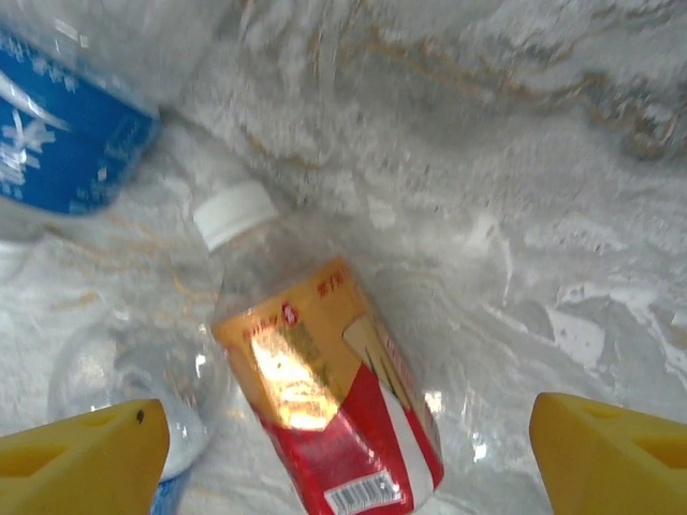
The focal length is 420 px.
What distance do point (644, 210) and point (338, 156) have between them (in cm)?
14.1

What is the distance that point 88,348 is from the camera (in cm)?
19.9

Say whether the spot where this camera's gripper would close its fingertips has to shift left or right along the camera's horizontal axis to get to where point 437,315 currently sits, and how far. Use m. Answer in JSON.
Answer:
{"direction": "right", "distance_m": 0.042}

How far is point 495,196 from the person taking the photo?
18.8cm

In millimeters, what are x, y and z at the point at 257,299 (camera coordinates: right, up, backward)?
(-30, -14, -143)

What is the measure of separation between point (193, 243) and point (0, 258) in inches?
2.80

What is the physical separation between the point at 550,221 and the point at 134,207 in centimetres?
18.9

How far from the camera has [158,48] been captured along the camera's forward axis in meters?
0.18

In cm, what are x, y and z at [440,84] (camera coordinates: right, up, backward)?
(4.2, 7.5, -18.1)

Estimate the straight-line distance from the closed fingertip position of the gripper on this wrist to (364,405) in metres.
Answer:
0.05

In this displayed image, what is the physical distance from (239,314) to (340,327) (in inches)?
1.38

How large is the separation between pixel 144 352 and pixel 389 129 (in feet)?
0.51

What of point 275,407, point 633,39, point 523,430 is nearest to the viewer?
point 275,407

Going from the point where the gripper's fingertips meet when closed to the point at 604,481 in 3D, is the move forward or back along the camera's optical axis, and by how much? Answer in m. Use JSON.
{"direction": "back", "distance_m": 0.025}

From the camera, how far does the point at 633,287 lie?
194 mm

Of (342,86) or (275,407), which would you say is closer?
(275,407)

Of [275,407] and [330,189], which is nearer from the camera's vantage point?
[275,407]

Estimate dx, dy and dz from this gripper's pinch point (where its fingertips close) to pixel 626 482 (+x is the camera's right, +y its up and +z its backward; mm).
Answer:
(42, 1, 29)

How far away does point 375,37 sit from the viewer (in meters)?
0.18

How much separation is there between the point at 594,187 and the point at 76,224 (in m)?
0.24

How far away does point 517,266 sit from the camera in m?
0.19

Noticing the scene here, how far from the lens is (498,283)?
7.62 inches

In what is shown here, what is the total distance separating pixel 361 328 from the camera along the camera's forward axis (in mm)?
151

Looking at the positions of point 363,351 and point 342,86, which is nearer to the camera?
point 363,351

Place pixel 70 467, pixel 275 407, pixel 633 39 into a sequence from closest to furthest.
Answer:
pixel 70 467, pixel 275 407, pixel 633 39

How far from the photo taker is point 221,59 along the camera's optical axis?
18.0cm

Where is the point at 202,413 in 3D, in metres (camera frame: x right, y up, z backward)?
(-0.070, -0.076, -0.204)
